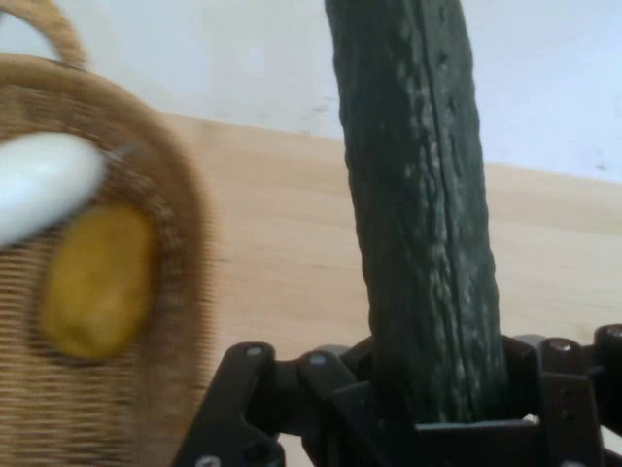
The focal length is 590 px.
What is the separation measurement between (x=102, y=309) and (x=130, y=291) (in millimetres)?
19

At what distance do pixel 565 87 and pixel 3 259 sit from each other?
0.455m

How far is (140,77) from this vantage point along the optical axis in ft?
1.510

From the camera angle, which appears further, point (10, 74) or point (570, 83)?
point (570, 83)

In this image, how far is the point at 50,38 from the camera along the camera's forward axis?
0.441 metres

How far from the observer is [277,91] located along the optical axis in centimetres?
47.3

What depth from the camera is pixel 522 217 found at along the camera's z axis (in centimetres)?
43.9

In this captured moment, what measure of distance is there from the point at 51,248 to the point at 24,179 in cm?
5.1

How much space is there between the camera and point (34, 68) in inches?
14.45

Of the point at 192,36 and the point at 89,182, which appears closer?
the point at 89,182

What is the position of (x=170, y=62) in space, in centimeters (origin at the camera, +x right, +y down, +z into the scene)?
(-11.2, -13.5, 46.8)

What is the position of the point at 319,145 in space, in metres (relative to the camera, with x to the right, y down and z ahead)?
(0.006, -0.067, 0.447)

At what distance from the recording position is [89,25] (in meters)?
0.466

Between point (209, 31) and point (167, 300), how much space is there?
242 mm

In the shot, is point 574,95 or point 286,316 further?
point 574,95

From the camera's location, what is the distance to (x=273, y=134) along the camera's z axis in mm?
445

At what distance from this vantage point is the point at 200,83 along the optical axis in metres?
0.466

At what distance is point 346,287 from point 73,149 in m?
0.195

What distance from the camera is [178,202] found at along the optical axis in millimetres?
359

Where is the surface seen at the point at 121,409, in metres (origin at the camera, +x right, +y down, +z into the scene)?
(-0.109, 0.102, 0.341)

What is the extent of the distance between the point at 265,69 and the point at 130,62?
105mm
